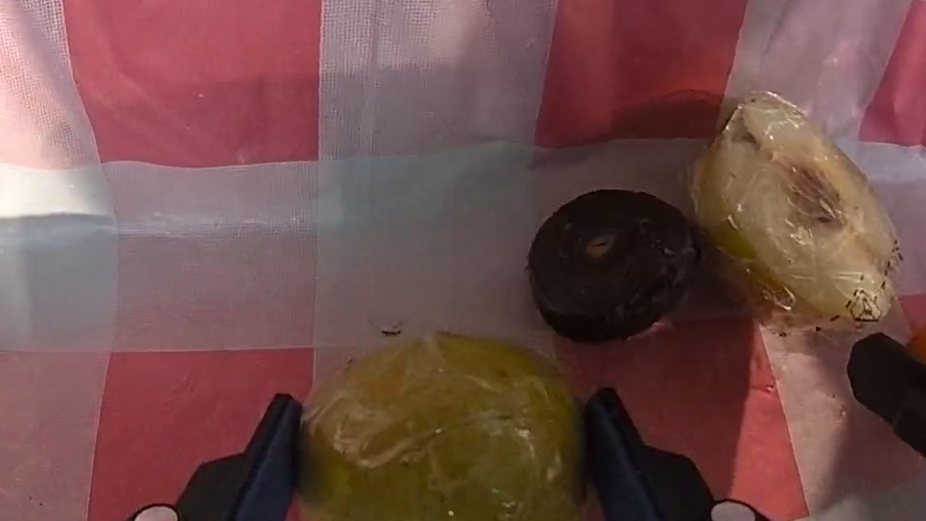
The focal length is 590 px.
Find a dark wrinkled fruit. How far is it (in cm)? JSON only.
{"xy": [617, 257], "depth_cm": 12.5}
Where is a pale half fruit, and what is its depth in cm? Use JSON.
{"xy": [803, 236], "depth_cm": 11.8}
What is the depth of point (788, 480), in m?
0.118
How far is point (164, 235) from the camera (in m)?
0.143
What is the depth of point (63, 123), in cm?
11.6
